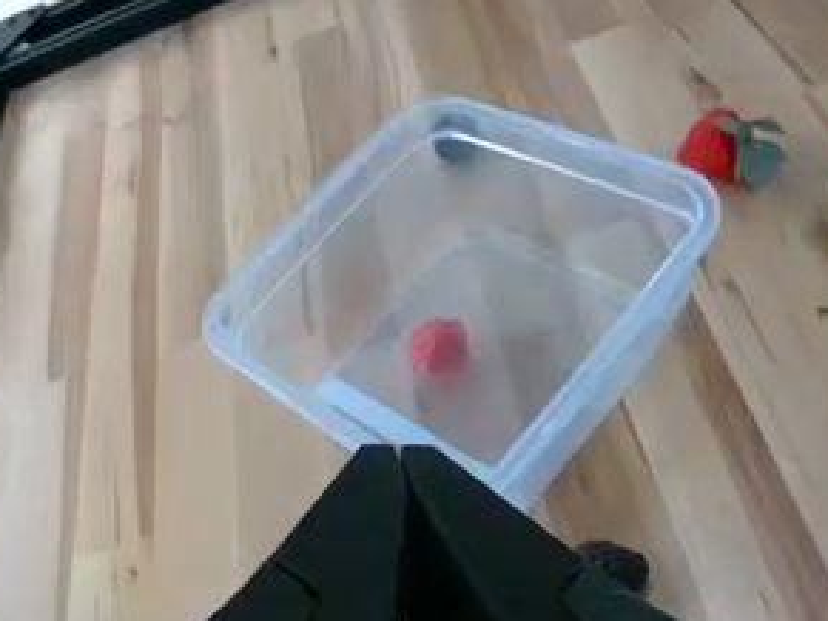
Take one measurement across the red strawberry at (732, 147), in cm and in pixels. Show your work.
Actual size: about 4.5 cm
Edge pixels: (684, 137), (784, 158)
Apparent size = sqrt((784 - 684)^2 + (158 - 137)^2) = 102 px
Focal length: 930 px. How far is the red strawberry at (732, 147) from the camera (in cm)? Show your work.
Distance from the camera = focal length * actual size / apparent size = 930 * 4.5 / 102 = 41.0 cm
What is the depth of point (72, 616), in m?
0.408
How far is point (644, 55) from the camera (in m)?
0.505
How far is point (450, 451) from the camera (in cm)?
39.1
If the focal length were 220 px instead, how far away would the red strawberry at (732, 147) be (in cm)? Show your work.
Distance from the camera = focal length * actual size / apparent size = 220 * 4.5 / 102 = 9.7 cm
